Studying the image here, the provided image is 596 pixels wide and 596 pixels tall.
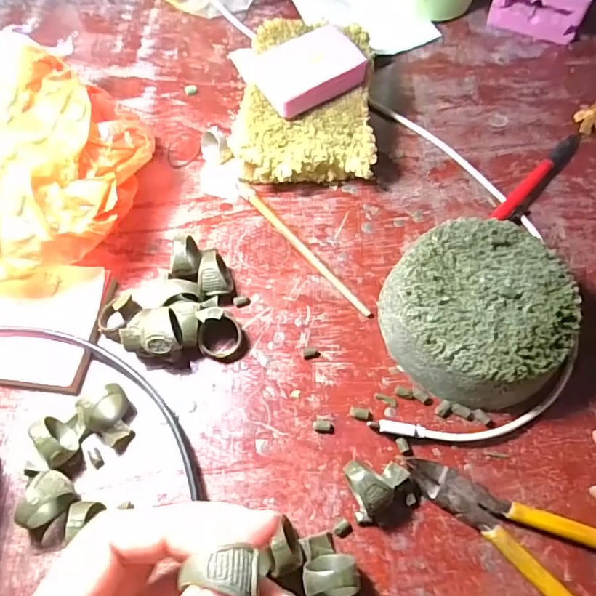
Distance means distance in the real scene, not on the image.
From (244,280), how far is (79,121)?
137mm

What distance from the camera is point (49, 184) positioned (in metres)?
0.272

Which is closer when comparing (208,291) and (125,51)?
(208,291)

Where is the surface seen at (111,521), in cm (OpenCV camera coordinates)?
(-6.5, 7.8, 17.0)

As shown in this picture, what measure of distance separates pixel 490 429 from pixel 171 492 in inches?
7.15

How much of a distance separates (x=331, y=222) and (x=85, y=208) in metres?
0.159

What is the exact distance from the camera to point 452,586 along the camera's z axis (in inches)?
9.56

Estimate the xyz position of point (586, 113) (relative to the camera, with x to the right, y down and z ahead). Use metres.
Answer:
(0.233, -0.149, 0.393)

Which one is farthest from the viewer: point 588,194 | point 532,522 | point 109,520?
point 588,194

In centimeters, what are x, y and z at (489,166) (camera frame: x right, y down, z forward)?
(14.7, -10.1, 37.3)

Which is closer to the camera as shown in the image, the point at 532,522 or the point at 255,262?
the point at 532,522

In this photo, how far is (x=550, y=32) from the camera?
44.1 centimetres

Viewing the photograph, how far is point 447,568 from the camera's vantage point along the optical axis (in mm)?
246

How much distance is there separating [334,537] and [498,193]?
261 mm

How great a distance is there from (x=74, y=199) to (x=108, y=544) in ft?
0.633

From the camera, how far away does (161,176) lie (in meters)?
0.362

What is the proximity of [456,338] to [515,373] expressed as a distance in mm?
35

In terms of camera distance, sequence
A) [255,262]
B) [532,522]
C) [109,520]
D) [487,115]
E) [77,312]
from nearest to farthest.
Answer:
[109,520] < [532,522] < [77,312] < [255,262] < [487,115]

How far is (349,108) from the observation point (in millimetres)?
341

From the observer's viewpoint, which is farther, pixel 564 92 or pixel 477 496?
pixel 564 92

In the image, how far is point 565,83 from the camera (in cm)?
42.2

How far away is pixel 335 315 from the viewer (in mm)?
311

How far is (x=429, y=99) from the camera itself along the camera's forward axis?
40.9cm
